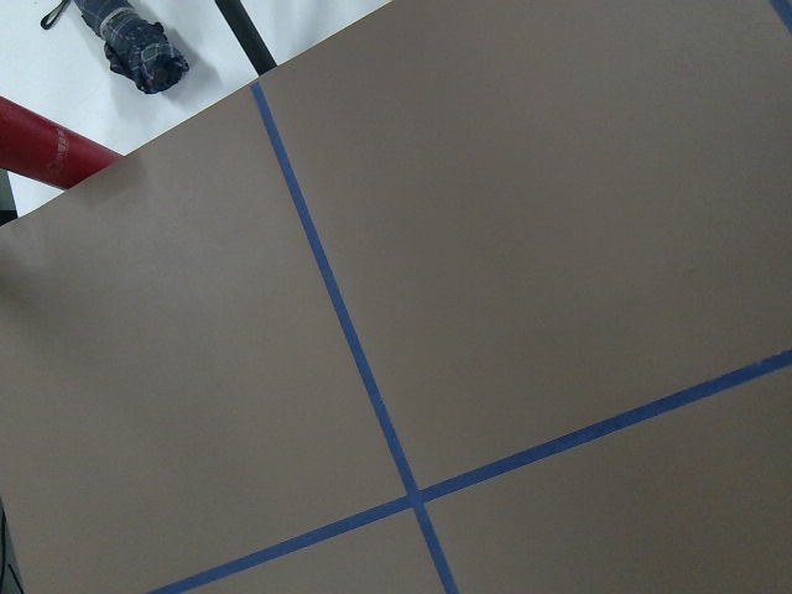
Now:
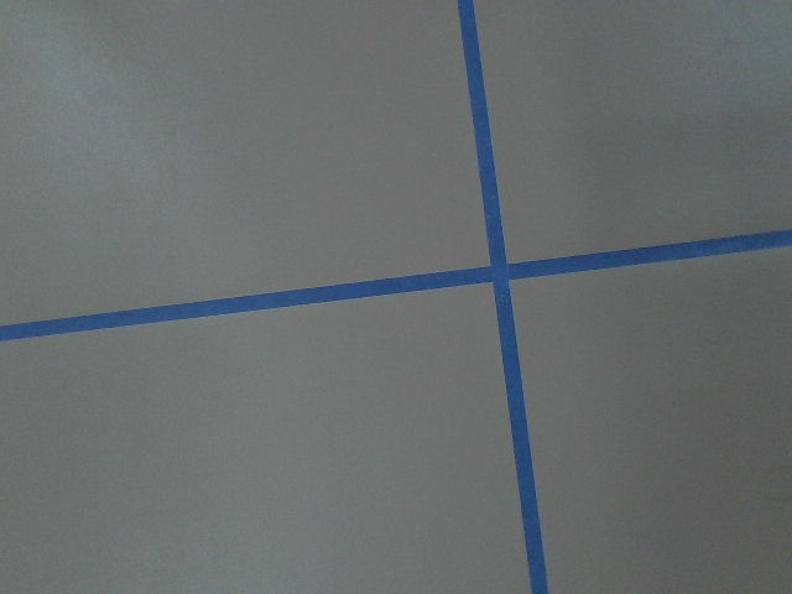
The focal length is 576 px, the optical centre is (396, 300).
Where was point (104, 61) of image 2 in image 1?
[112, 404]
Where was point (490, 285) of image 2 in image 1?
[411, 510]
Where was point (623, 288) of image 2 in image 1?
[511, 490]
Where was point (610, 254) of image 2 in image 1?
[494, 464]
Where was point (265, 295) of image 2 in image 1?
[254, 554]
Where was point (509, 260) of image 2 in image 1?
[419, 487]
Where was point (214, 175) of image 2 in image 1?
[200, 470]
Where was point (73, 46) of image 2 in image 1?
[90, 398]
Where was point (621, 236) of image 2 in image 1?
[498, 448]
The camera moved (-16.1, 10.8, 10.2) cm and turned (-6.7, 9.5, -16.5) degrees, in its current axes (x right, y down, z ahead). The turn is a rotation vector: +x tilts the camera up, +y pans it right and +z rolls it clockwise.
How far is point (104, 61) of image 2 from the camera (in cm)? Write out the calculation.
Match in image 1: (112, 404)
Lens distortion: small
With the camera's turn undone = (112, 404) rotated by (6.7, -9.5, 16.5) degrees = (-26, 236)
Disparity in y = 236 - 61 = 175 px
Pixels from centre = 236 - 300 = -64 px
Depth = (focal length * move down - pixels from centre * move ahead) / disparity = (576 * 10.8 - (-64) * 10.2) / 175 = (6220.8 - (-652.8)) / 175 = 6873.6 / 175 = 39.3 cm
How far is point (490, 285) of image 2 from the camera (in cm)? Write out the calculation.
Match in image 1: (411, 510)
Lens distortion: small
With the camera's turn undone = (411, 510) rotated by (6.7, -9.5, 16.5) degrees = (267, 422)
Disparity in x = 267 - 490 = -223 px
Pixels from centre = 267 - 396 = -129 px
Depth = (focal length * move right - pixels from centre * move ahead) / disparity = (576 * (-16.1) - (-129) * 10.2) / (-223) = (-9273.6 - (-1315.8)) / (-223) = -7957.8 / (-223) = 35.7 cm
